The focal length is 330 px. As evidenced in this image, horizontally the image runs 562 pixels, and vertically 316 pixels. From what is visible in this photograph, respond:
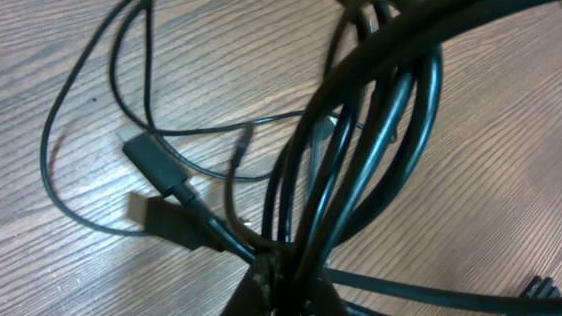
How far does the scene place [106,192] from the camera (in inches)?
10.81

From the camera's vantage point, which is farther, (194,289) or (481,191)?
(481,191)

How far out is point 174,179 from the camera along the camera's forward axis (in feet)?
0.924

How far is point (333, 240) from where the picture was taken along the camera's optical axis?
0.267ft

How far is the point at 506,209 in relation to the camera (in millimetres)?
427

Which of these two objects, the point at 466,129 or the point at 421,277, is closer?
the point at 421,277

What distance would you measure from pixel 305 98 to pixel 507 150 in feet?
1.042

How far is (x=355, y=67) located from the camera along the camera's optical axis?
0.261 ft

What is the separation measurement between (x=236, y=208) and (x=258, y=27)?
0.644 ft

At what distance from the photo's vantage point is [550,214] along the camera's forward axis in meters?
0.455

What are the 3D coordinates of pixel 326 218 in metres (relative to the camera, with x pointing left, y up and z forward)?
(-0.012, -0.015, 0.082)

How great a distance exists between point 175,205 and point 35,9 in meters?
0.207

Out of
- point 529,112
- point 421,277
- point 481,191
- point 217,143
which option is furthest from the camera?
point 529,112

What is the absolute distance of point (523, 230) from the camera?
1.411 feet

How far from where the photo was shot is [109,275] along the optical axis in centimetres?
26.3

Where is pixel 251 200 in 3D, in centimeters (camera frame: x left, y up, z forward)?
(2.8, -4.1, 31.4)

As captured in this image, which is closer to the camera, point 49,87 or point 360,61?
point 360,61

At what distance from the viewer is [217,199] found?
0.994ft

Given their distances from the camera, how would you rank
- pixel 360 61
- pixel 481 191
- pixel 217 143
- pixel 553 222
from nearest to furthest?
pixel 360 61 → pixel 217 143 → pixel 481 191 → pixel 553 222

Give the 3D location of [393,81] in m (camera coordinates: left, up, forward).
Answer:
(-0.026, 0.018, 0.075)

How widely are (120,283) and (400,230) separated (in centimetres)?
28.3

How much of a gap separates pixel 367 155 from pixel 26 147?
28.9 cm

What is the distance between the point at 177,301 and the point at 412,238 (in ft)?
0.842
